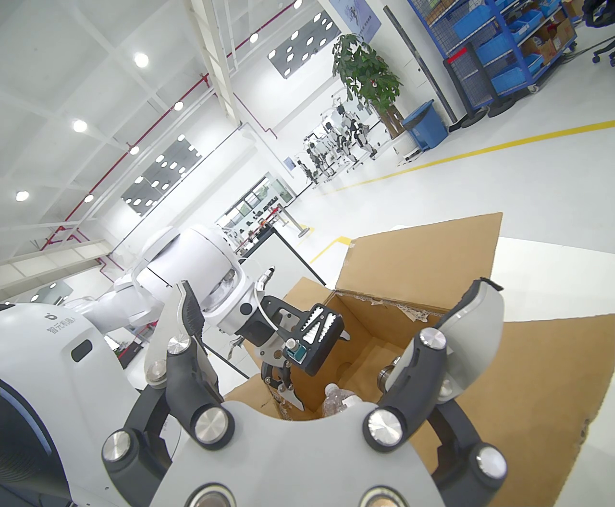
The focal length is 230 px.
(1) Tell me how far it is between the point at [118, 151] and the point at [542, 487]. Give it in feet. Format: JSON
Solution: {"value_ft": 23.0}
(2) What's farther from the viewpoint: the point at [251, 287] or the point at [118, 151]? Format: JSON
Solution: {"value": "point at [118, 151]"}
(3) Range to the point at [94, 103]? Give it in feet. Format: JSON
Solution: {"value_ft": 12.2}
(4) Estimate the camera's range to the point at [148, 154]. Give it in feet. Format: JSON
Solution: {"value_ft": 17.4}
(5) Between the point at [251, 287] and the point at [275, 128], how far is it? Give it in feet. Format: JSON
Solution: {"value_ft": 20.9}
(6) Give me the range from the camera to the point at [235, 309]. Give it in feet. Format: JSON
Solution: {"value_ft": 0.9}
(7) Estimate depth: the point at [275, 128]. Give it in feet. Format: JSON
Solution: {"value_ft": 19.0}
(8) How far away from the viewer does the point at [542, 487] sit? Give it in feet. Format: JSON
Solution: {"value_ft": 0.7}
